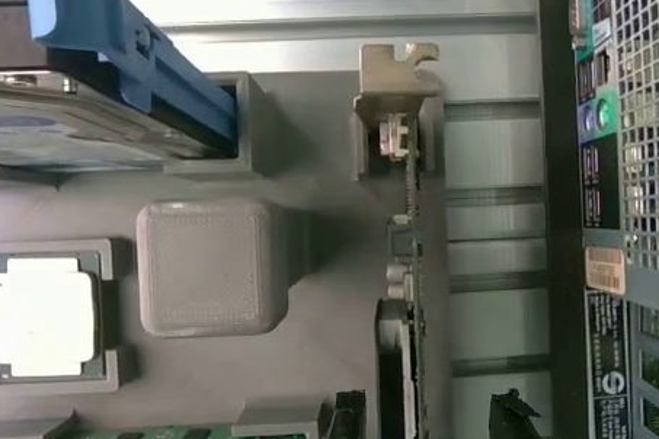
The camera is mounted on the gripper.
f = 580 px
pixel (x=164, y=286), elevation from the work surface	14.2cm
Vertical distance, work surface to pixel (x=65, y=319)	1.6cm
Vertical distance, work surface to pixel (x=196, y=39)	0.0cm
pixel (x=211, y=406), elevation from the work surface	0.0cm
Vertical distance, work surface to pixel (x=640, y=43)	7.5cm
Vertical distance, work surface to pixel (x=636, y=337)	2.1cm
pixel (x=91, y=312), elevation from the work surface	1.5cm
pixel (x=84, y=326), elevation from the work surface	1.6cm
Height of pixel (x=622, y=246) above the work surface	5.5cm
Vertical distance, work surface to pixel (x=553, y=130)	1.8cm
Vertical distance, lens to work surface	26.2cm
